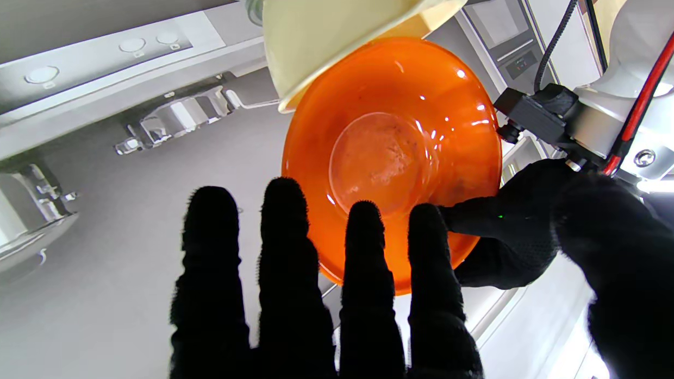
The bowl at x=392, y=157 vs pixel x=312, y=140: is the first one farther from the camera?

yes

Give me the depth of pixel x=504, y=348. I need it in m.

Roughly 0.647 meters from the viewpoint.

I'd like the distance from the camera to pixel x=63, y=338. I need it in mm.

Roughly 329 millimeters from the viewpoint.

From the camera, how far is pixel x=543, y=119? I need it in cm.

I'd say 18.9 centimeters.

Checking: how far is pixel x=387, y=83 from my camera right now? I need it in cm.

22.6 centimeters.

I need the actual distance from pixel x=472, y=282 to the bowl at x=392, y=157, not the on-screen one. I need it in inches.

approx 5.0 inches

